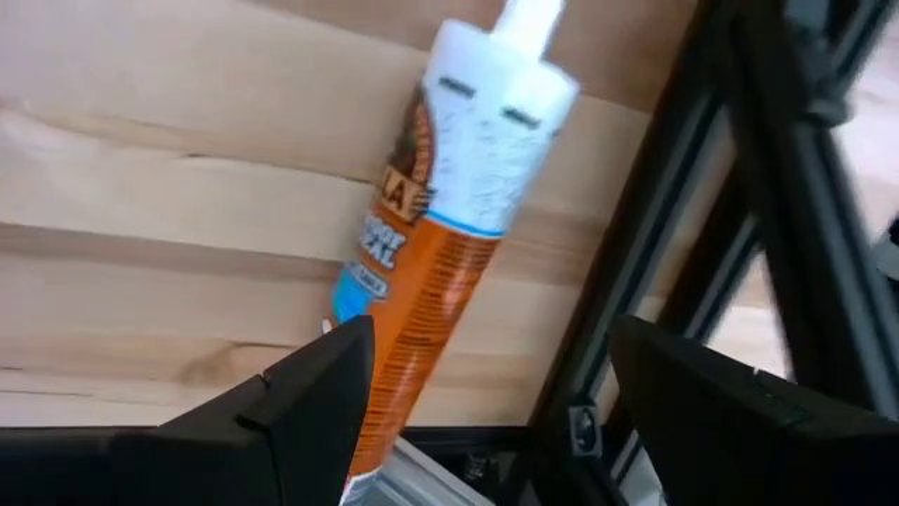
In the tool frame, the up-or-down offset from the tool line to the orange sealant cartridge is 0.009 m up.
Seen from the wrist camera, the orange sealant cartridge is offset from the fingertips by 0.013 m left.
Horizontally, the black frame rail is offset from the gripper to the right.
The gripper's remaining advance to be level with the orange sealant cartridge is 0.042 m.
